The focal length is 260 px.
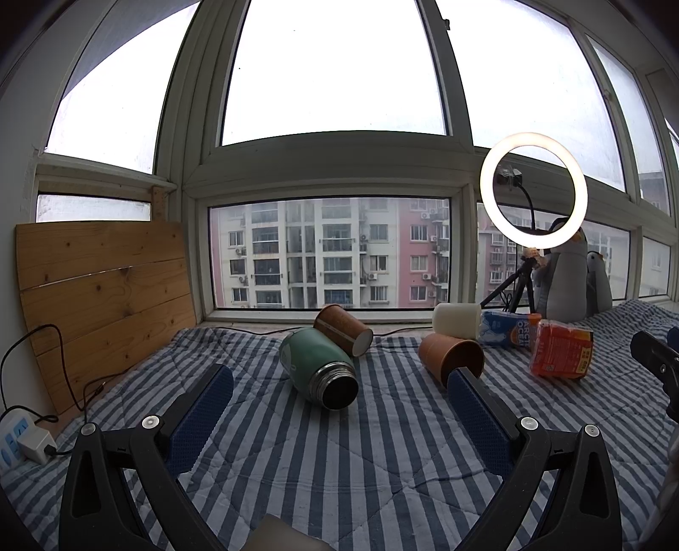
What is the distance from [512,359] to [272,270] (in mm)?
587

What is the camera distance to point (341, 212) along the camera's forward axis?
0.629 m

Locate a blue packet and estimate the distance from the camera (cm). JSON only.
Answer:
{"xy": [507, 329], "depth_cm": 40.6}

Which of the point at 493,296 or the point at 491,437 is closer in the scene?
the point at 491,437

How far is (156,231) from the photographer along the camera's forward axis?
1.544 ft

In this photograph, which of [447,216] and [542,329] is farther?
[447,216]

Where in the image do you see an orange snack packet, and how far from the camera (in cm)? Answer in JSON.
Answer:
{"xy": [560, 355], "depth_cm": 26.1}

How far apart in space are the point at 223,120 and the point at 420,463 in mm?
822

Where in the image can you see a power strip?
[19, 441]

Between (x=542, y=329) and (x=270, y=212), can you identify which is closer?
(x=542, y=329)

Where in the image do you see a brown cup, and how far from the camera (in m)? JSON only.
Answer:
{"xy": [452, 357], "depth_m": 0.335}

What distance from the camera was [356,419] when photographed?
26.7cm

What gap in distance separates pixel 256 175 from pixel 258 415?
517mm

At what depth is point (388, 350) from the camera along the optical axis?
443 millimetres

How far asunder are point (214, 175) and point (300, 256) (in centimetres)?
31.3

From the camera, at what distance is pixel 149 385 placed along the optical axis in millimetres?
292

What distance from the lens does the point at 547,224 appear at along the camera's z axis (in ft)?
1.834

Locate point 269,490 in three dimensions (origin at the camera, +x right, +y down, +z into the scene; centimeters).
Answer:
(-5.9, 16.8, 16.3)

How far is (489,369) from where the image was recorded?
0.351 meters

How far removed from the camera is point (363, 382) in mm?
348

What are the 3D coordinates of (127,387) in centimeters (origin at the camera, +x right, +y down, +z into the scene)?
(-32.0, 14.8, 27.2)

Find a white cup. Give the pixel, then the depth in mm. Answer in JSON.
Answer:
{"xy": [456, 320], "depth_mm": 492}

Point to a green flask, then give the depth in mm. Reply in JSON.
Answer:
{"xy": [318, 367], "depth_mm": 281}
